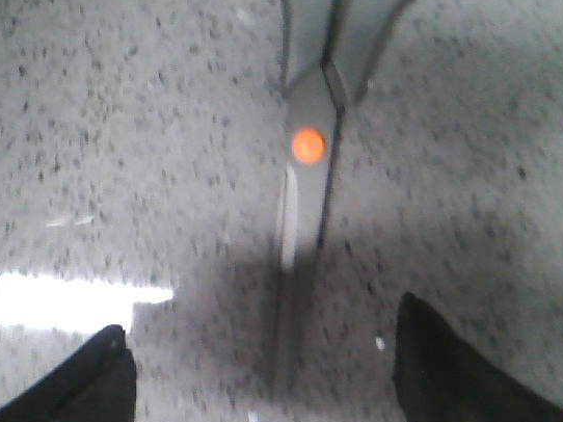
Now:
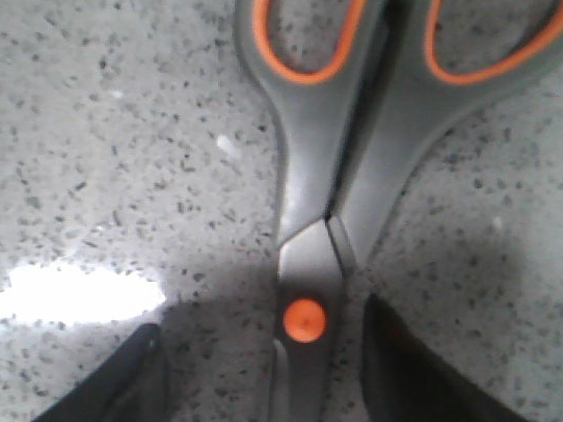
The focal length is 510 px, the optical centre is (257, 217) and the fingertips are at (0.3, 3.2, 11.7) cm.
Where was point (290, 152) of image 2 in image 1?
[293, 18]
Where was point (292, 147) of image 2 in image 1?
[295, 14]
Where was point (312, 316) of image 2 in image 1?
[313, 142]
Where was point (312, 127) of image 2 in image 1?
out of view
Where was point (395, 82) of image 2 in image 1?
out of view
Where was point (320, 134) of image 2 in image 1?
[315, 3]
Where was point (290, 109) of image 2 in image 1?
out of view
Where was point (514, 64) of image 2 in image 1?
out of view
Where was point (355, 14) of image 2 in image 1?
out of view
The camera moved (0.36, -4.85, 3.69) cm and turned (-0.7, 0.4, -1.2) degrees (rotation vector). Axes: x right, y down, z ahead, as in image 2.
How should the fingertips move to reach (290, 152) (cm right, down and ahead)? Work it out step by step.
In image 1: (293, 18)
Lens distortion: small
Corrected for the turn = (293, 18) rotated by (0.7, -0.4, 1.2) degrees = (294, 12)
Shift in y = 12 - 152 = -140 px
Pixels from centre = 12 - 217 = -205 px
Depth = (focal length * move down - pixels from centre * move ahead) / shift = (510 * (-4.85) - (-205) * 3.69) / (-140) = (-2473.5 - (-756.45)) / (-140) = -1717.05 / (-140) = 12.3 cm
Right of the camera = (x - centre x) * depth / focal length = (290 - 257) * 12.3 / 510 = 0.8 cm
Down from the camera = (y - centre y) * depth / focal length = (152 - 217) * 12.3 / 510 = -1.6 cm
Offset = (right, down, depth) - fingertips = (0.8, -1.6, 12.3) - (0.3, 3.2, 11.7) = (0.5, -4.8, 0.6) cm
Would closing now pinch that exact spot? no
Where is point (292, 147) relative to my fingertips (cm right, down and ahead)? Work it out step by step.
In image 1: (295, 14)
Lens distortion: small
Corrected for the turn = (295, 14) rotated by (0.7, -0.4, 1.2) degrees = (296, 8)
Shift in y = 8 - 147 = -139 px
Pixels from centre = 8 - 217 = -209 px
Depth = (focal length * move down - pixels from centre * move ahead) / shift = (510 * (-4.85) - (-209) * 3.69) / (-139) = (-2473.5 - (-771.21)) / (-139) = -1702.29 / (-139) = 12.2 cm
Right of the camera = (x - centre x) * depth / focal length = (292 - 257) * 12.2 / 510 = 0.8 cm
Down from the camera = (y - centre y) * depth / focal length = (147 - 217) * 12.2 / 510 = -1.7 cm
Offset = (right, down, depth) - fingertips = (0.8, -1.7, 12.2) - (0.3, 3.2, 11.7) = (0.5, -4.9, 0.5) cm
Would closing now pinch that exact spot? no
